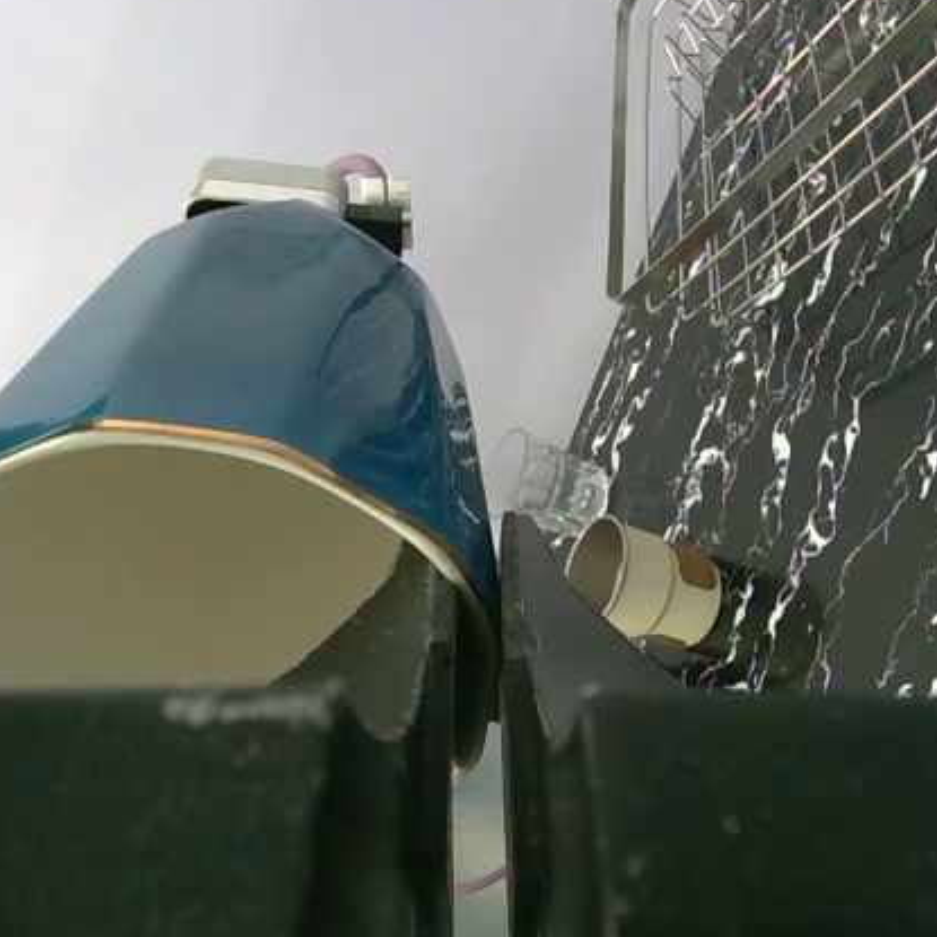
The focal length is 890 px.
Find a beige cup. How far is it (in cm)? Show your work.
Location: (651, 585)
Edges: (571, 558), (717, 612)
Span in pixels = √((717 - 571)² + (612 - 558)²) = 156 px
Real span ≈ 10.5 cm
Distance from the camera = focal length · real span / span in pixels = 890 · 10.5 / 156 = 59.9 cm
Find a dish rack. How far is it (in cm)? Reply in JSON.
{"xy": [832, 16], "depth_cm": 70.6}
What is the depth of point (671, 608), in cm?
57.8
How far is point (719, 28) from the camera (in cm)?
86.1
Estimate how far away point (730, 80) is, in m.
0.83
